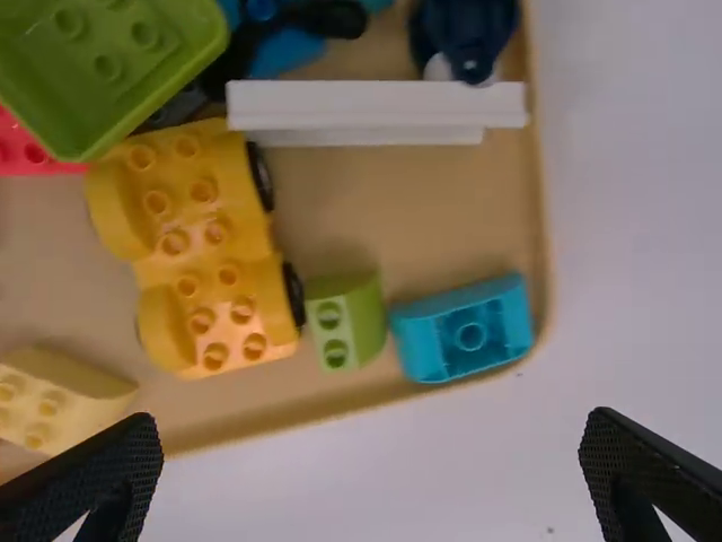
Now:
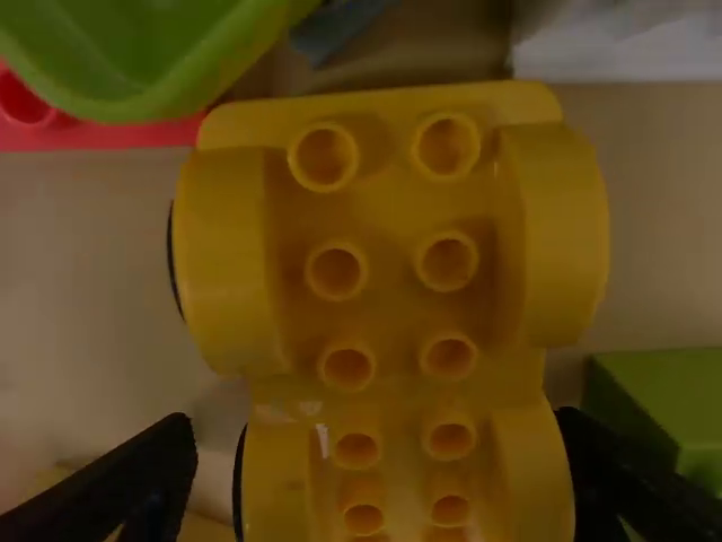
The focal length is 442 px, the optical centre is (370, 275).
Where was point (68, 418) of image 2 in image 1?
[41, 318]
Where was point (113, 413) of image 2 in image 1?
[67, 315]
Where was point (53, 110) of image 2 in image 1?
[47, 157]
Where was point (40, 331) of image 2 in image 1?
[30, 267]
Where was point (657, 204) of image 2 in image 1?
[340, 202]
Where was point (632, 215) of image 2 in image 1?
[329, 207]
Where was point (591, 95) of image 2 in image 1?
[298, 152]
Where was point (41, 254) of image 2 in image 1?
[33, 227]
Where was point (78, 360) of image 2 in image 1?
[49, 284]
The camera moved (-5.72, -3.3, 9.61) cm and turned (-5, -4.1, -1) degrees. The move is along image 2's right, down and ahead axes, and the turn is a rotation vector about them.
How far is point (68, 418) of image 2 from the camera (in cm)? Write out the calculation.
In image 1: (41, 318)
Lens distortion: small
Without the rotation = (41, 318) rotated by (5, 4.1, 1) degrees = (89, 273)
Parallax in y = 273 − 418 = -145 px
Pixels from centre = 273 − 275 = -2 px
Depth = (focal length × move down − pixels from centre × move ahead) / parallax = (442 × (-3.3) − (-2) × 9.61) / (-145) = (-1458.6 − (-19.22)) / (-145) = -1439.38 / (-145) = 9.9 cm
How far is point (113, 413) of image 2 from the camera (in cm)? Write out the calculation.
In image 1: (67, 315)
Lens distortion: small
Without the rotation = (67, 315) rotated by (5, 4.1, 1) degrees = (112, 271)
Parallax in y = 271 − 413 = -142 px
Pixels from centre = 271 − 275 = -4 px
Depth = (focal length × move down − pixels from centre × move ahead) / parallax = (442 × (-3.3) − (-4) × 9.61) / (-142) = (-1458.6 − (-38.44)) / (-142) = -1420.16 / (-142) = 10.0 cm
